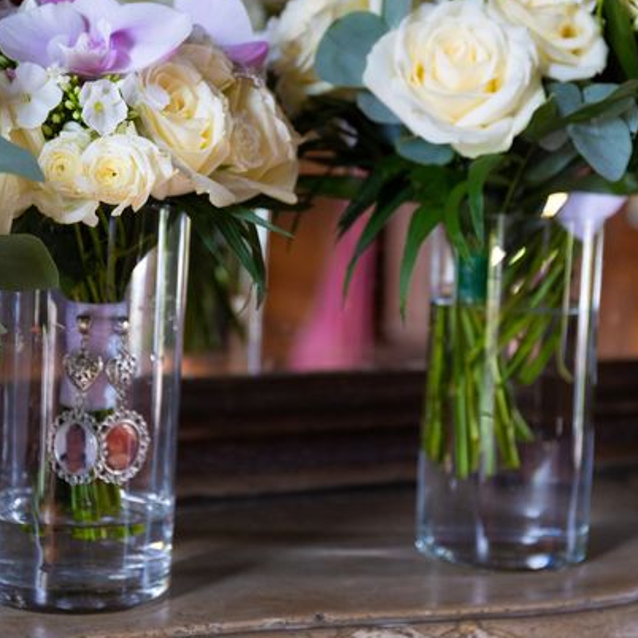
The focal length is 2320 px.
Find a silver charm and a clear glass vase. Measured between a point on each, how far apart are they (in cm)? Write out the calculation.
Silver charm: at (121, 446), depth ~ 115.8 cm
Clear glass vase: at (84, 422), depth ~ 114.6 cm
Difference across the image ~ 2.1 cm
Depth difference = 115.8 - 114.6 = 1.2 cm
Distance = sqrt(difference across the image**2 + depth difference**2) = sqrt(2.1**2 + 1.2**2) = 2.4 cm
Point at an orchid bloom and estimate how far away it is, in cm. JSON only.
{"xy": [92, 35], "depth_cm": 109.8}
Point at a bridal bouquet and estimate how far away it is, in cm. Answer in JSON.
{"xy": [118, 122], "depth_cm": 108.5}
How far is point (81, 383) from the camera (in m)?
1.146
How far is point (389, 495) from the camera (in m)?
1.481
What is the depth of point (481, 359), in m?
1.284
